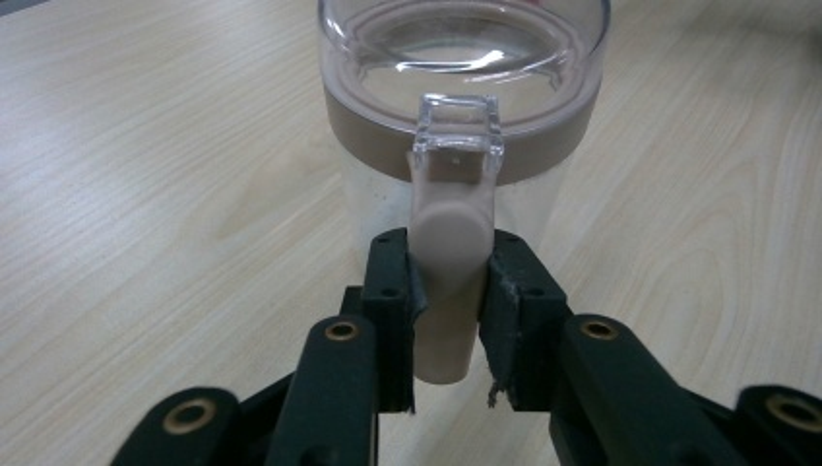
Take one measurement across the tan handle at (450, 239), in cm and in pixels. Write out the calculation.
Real size ≈ 1.7 cm
Edge pixels: (407, 235), (492, 243)
Size in pixels = sqrt((492 - 407)^2 + (243 - 235)^2) = 85 px
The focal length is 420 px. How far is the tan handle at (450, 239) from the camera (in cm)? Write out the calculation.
Distance = focal length * real size / size in pixels = 420 * 1.7 / 85 = 8.4 cm
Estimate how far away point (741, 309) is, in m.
0.168
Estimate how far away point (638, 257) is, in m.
0.184
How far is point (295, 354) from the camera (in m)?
0.159
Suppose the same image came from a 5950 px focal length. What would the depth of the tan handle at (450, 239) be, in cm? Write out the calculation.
Distance = focal length * real size / size in pixels = 5950 * 1.7 / 85 = 119.0 cm
